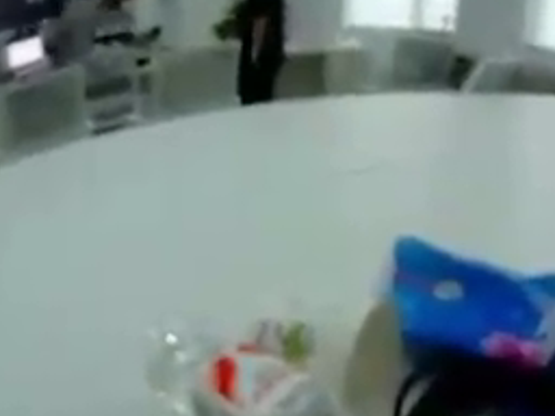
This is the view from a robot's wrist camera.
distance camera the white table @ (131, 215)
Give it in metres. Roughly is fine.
0.58 metres
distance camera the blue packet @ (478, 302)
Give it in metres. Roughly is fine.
0.27 metres
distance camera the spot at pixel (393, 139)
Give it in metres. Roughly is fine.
0.84 metres
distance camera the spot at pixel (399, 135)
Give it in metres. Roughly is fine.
0.87 metres
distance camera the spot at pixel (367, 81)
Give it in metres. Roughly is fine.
3.15 metres
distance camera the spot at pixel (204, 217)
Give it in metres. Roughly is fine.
0.55 metres
